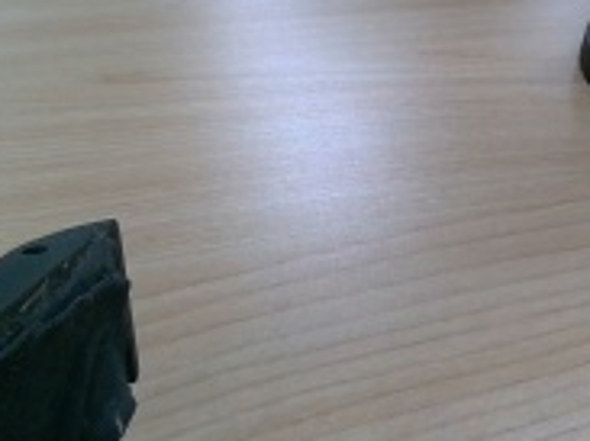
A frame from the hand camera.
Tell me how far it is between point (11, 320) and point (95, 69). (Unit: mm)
Point (11, 320) and point (95, 69) are 196 millimeters apart.
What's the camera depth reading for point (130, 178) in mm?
The range from the camera to point (130, 178) is 205 millimeters.
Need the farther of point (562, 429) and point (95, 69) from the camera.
Comparing point (95, 69) and point (562, 429), the more distant object is point (95, 69).
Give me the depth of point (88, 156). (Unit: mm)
Looking through the camera, point (88, 156) is about 213 millimeters away.
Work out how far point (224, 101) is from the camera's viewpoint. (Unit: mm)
From the viewpoint of this photo, point (224, 101) is 238 millimeters away.
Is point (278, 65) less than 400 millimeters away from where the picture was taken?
yep
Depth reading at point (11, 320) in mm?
Seen from the camera, point (11, 320) lies at a depth of 71 millimeters.
